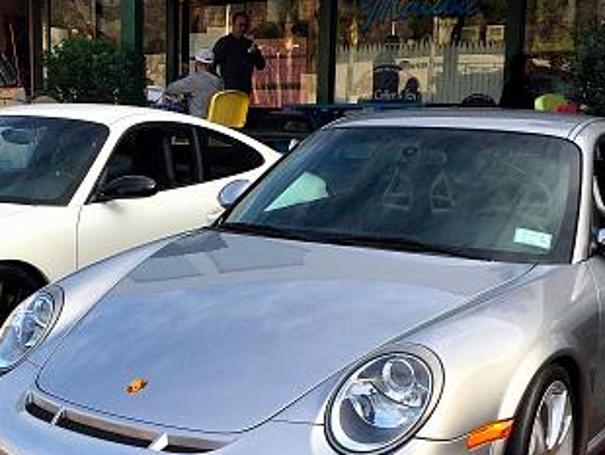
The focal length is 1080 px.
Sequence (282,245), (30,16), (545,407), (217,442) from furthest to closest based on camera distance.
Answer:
(30,16), (282,245), (545,407), (217,442)

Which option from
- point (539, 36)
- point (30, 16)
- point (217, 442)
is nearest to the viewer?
point (217, 442)

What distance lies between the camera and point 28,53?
1923 centimetres

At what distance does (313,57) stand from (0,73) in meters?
7.44

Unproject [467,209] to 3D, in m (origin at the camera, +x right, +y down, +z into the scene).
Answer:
(0.61, -0.06, 4.10)

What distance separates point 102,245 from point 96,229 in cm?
9

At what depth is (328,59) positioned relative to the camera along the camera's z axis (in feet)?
50.6

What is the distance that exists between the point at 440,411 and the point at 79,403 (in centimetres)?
105

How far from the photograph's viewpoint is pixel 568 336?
3.58 m

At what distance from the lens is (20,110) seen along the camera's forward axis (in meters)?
6.14

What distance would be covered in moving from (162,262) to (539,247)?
4.51 feet

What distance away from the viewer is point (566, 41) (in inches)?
541

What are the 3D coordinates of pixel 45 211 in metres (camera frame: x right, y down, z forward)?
(-1.28, -0.08, 5.34)

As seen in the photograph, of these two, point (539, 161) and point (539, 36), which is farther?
point (539, 36)

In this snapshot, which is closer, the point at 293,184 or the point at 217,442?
the point at 217,442

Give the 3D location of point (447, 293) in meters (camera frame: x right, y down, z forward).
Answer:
(0.47, 0.21, 3.54)

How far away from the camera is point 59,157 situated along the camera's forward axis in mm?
5703

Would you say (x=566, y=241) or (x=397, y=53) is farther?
(x=397, y=53)

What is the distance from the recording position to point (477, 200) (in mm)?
4131

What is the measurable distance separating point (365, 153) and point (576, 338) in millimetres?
1240

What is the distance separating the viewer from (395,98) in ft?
48.9

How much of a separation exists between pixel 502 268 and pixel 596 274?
394 millimetres

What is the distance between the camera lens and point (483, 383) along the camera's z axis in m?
3.13
